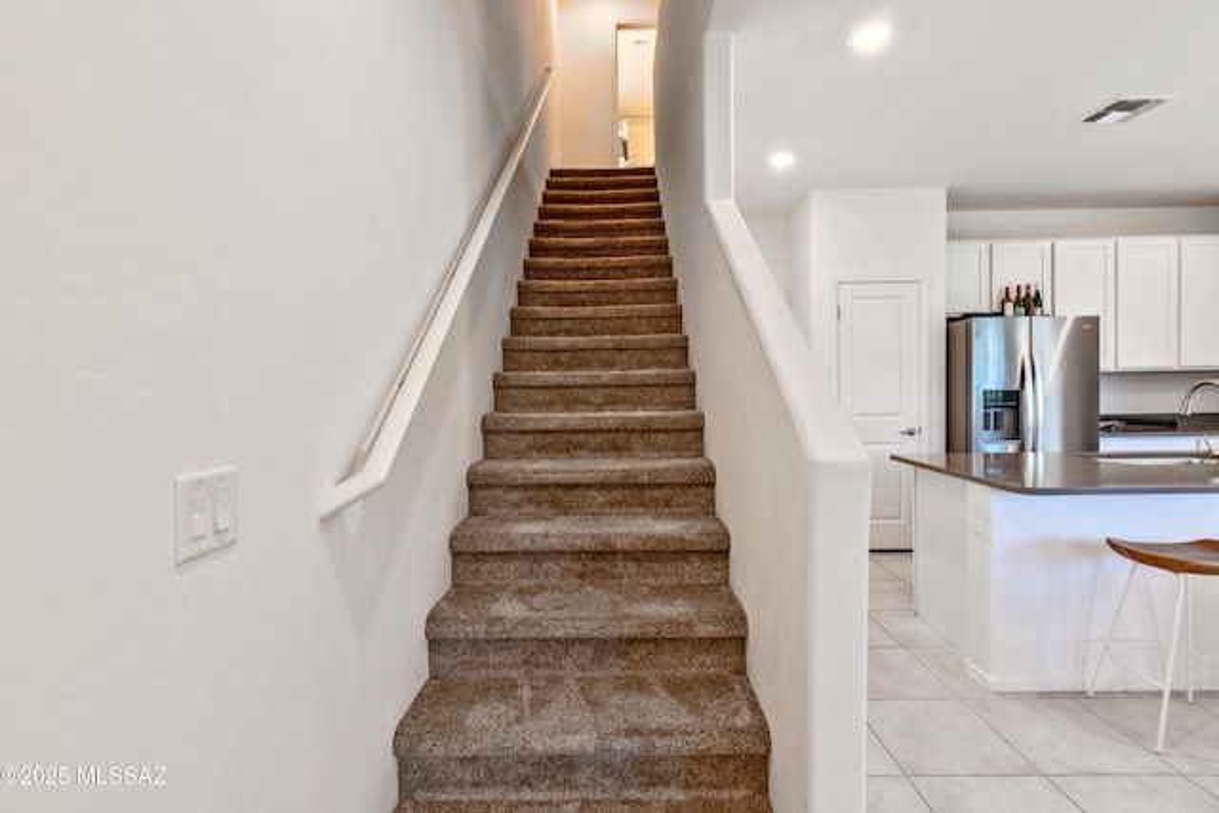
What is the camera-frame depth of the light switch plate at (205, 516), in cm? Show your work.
Edge pixels: (203, 470), (202, 557)
Real size parallel to the image plane ≈ 12.3 cm
Size in pixels = √((203 − 202)² + (557 − 470)²) = 87 px
Focal length ≈ 600 px
Depth = focal length × real size ÷ size in pixels = 600 × 12.3 ÷ 87 = 84.8 cm
